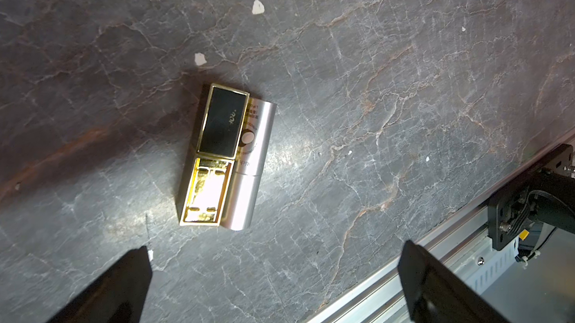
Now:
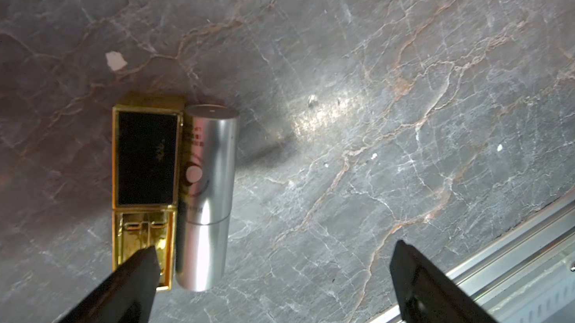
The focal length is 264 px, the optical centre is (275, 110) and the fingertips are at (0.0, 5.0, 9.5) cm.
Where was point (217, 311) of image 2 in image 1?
[231, 270]
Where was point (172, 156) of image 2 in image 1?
[238, 122]
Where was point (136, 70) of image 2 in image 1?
[210, 67]
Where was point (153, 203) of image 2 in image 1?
[220, 153]
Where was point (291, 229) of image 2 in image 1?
[292, 203]
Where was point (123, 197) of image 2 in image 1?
[203, 145]
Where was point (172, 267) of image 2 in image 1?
[221, 210]
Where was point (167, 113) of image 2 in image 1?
[241, 93]
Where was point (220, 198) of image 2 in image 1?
[259, 159]
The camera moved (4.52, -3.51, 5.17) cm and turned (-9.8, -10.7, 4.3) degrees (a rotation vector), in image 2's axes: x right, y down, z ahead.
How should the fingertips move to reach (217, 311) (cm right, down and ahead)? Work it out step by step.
In image 1: (231, 270)
Lens distortion: small
With the camera's turn undone = (231, 270) rotated by (9.8, 10.7, -4.3) degrees = (292, 213)
Shift in y = 213 - 311 = -98 px
Pixels from centre = 213 - 110 = 103 px
Depth = (focal length · move down - pixels from centre · move ahead) / shift = (264 · (-3.51) - 103 · 5.17) / (-98) = (-926.64 - 532.51) / (-98) = -1459.15 / (-98) = 14.9 cm
Right of the camera ≈ -3.3 cm
Down from the camera ≈ 10.6 cm
From the fingertips = (right, down, depth) - fingertips = (-3.3, 10.6, 14.9) - (0.0, 5.0, 9.5) = (-3.3, 5.6, 5.4) cm
Between the fingers? no
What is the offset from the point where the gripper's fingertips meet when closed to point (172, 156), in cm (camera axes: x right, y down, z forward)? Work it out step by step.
In image 1: (238, 122)
Lens distortion: small
With the camera's turn undone = (238, 122) rotated by (9.8, 10.7, -4.3) degrees = (287, 78)
Shift in x = 287 - 172 = 115 px
Pixels from centre = 287 - 275 = 12 px
Depth = (focal length · move right - pixels from centre · move ahead) / shift = (264 · 4.52 - 12 · 5.17) / 115 = (1193.28 - 62.04) / 115 = 1131.24 / 115 = 9.8 cm
Right of the camera = (x - centre x) · depth / focal length = (172 - 275) · 9.8 / 264 = -3.8 cm
Down from the camera = (y - centre y) · depth / focal length = (156 - 110) · 9.8 / 264 = 1.7 cm
From the fingertips = (right, down, depth) - fingertips = (-3.8, 1.7, 9.8) - (0.0, 5.0, 9.5) = (-3.8, -3.3, 0.3) cm
Between the fingers? no
